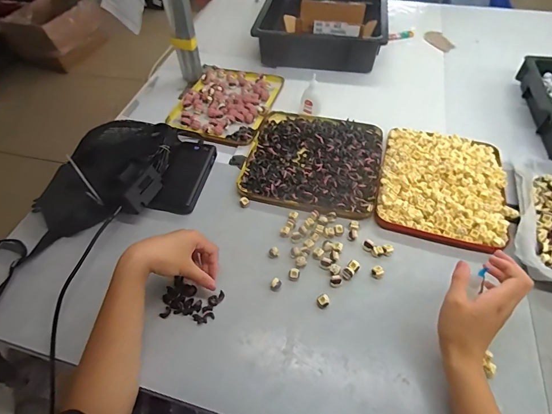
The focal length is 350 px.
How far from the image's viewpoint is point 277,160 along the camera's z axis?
0.665 m

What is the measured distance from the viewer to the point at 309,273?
1.727 ft

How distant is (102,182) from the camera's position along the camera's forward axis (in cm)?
60.7

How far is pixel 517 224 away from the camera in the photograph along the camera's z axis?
0.549 meters

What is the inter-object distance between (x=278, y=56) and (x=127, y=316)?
2.309 ft

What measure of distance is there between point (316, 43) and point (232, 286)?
0.616 metres

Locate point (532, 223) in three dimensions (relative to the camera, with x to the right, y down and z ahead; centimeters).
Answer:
(38.2, 2.4, 54.2)

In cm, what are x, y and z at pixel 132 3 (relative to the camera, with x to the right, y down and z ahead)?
(-27.0, -38.1, 64.6)

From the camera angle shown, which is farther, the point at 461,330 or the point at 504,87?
the point at 504,87

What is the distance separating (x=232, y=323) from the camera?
0.483 meters

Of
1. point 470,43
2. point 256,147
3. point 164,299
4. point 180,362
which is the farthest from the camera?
point 470,43

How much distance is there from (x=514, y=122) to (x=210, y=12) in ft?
2.844

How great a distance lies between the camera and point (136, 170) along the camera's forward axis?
57.6 centimetres

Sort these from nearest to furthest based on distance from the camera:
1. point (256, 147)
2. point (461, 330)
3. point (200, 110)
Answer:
1. point (461, 330)
2. point (256, 147)
3. point (200, 110)

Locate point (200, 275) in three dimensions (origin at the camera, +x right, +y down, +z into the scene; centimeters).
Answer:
(-10.3, 9.3, 47.0)

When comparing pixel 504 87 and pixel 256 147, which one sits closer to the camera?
pixel 256 147

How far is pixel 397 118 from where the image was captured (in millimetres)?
782

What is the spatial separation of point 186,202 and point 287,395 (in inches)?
13.04

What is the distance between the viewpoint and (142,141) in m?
0.683

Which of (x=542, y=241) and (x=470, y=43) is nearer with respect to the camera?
(x=542, y=241)

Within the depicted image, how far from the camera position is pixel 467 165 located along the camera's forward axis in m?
0.622

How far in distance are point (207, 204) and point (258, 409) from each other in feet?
1.081

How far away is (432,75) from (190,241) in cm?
70.4
